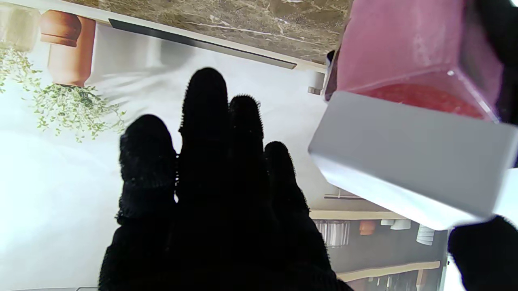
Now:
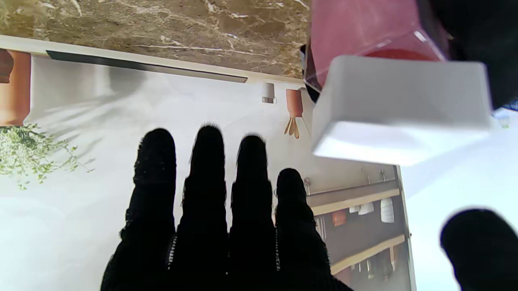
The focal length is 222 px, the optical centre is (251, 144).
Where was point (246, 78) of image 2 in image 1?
[295, 64]
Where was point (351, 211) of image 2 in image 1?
[383, 223]
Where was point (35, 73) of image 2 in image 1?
[98, 39]
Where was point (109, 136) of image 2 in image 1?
[154, 106]
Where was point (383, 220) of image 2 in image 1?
[418, 240]
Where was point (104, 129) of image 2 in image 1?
[150, 99]
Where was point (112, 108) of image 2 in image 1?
[159, 80]
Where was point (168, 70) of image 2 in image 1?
[216, 48]
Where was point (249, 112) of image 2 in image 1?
[291, 101]
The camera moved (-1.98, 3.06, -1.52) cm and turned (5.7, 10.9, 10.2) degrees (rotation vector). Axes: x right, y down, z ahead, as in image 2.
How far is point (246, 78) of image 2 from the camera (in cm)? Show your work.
Same point in image 1: (295, 64)
Lens distortion: small
Corrected for the turn = (295, 64) rotated by (-5.7, -10.9, -10.2) degrees = (239, 86)
Parallax in y = 86 - 78 = 8 px, too small to triangulate
Depth by eye ~ 67.5 cm
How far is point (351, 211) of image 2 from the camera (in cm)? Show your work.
Same point in image 1: (383, 223)
Lens distortion: small
Corrected for the turn = (383, 223) rotated by (-5.7, -10.9, -10.2) degrees = (347, 220)
Parallax in y = 220 - 211 = 9 px, too small to triangulate
Depth by eye ~ 84.6 cm
